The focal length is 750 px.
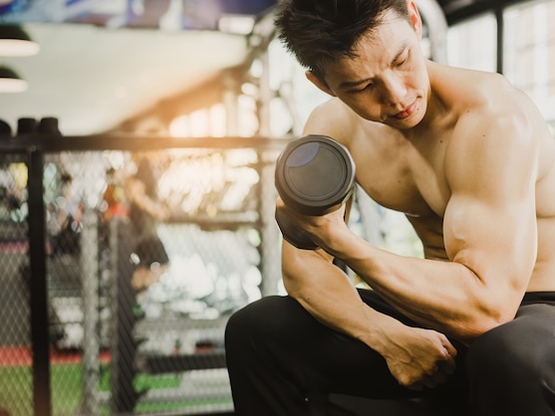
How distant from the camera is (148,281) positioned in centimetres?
315

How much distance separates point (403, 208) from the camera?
5.27 ft

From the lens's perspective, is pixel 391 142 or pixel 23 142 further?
pixel 23 142

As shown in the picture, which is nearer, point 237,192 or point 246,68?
point 237,192

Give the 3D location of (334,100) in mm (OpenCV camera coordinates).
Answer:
(128, -245, 1689)

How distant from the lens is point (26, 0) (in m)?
6.09

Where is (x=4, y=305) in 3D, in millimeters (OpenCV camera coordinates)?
(-885, 315, 2414)

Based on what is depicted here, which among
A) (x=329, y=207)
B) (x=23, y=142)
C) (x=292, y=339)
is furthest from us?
(x=23, y=142)

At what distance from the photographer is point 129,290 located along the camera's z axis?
3159 millimetres

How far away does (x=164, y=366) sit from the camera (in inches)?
122

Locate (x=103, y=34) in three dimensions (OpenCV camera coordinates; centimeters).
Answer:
(-207, -207, 886)

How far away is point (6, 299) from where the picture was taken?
2.44m

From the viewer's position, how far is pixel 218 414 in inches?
96.4

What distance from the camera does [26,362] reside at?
2338mm

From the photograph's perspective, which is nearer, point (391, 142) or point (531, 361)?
point (531, 361)

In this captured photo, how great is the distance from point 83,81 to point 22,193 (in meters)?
8.33

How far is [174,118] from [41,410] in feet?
26.1

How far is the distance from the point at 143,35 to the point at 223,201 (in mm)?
6290

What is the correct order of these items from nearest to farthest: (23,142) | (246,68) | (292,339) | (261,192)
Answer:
(292,339) < (23,142) < (261,192) < (246,68)

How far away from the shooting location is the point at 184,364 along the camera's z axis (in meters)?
3.10

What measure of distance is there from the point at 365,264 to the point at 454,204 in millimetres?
209

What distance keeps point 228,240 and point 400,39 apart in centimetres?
186

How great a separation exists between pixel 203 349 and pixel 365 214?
1.09 meters
